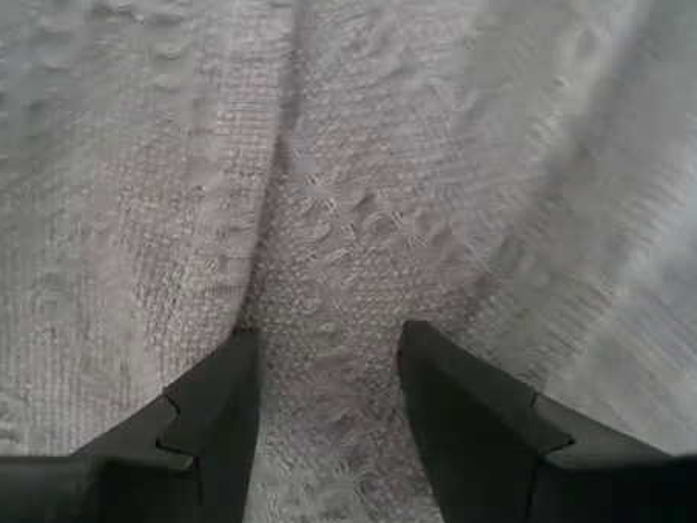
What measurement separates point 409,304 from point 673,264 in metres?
0.051

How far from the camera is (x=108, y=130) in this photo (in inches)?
3.71

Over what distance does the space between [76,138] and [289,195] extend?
0.044 meters

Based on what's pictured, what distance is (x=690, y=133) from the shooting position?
99mm

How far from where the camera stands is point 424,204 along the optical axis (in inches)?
4.01

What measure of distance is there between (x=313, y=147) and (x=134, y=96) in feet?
0.117

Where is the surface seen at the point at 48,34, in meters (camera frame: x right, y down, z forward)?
(-0.056, -0.042, 0.087)

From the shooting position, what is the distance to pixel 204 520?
58mm

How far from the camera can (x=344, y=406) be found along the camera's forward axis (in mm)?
107

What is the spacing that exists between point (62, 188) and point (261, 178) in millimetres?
41

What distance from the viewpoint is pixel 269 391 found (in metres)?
0.105

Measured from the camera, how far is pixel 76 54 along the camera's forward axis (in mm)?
89

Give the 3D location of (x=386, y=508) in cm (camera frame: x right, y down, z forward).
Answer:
(0.8, 5.4, 11.0)

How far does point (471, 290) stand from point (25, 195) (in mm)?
93

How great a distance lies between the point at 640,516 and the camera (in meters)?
0.047

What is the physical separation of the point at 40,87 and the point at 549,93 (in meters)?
0.097

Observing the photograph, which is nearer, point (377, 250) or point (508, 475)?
point (508, 475)

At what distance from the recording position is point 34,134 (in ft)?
0.301

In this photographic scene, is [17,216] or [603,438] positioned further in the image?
[17,216]

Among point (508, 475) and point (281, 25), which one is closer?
point (508, 475)

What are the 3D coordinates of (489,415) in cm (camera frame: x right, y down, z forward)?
(1.9, 2.1, 7.2)
